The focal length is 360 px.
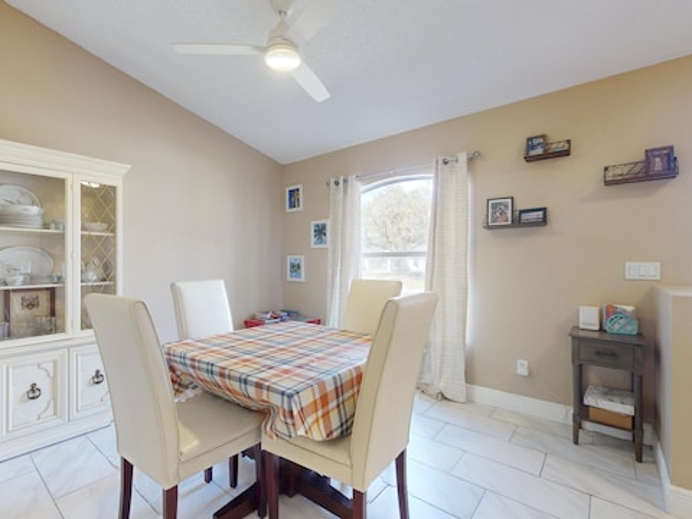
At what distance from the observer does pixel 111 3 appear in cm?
223

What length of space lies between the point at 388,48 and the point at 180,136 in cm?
208

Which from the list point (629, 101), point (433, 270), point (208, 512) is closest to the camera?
point (208, 512)

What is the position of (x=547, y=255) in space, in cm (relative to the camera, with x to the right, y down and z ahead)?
(148, -3, 291)

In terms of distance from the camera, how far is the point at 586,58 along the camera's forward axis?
2.49m

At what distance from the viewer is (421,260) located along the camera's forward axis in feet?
11.8

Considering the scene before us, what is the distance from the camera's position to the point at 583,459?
2.37 metres

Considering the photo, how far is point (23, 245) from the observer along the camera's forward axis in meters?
2.29

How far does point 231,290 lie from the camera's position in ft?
12.7

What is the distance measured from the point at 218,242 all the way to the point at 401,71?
7.73 ft

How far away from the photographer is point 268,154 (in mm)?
4240

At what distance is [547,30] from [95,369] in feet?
12.0

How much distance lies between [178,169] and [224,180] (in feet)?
1.76

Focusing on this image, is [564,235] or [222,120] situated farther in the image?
[222,120]

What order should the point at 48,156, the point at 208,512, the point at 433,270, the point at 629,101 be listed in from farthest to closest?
the point at 433,270
the point at 629,101
the point at 48,156
the point at 208,512

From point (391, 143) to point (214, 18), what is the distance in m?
1.90

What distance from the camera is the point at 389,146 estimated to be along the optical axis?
3.62 metres

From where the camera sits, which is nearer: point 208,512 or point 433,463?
point 208,512

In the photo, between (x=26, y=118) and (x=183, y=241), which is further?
(x=183, y=241)

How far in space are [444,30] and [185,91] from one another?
2.19 meters

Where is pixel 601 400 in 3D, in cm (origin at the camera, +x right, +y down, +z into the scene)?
(158, 88, 247)

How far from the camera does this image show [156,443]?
131cm

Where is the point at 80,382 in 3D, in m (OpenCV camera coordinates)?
(-1.85, 0.86, 2.35)
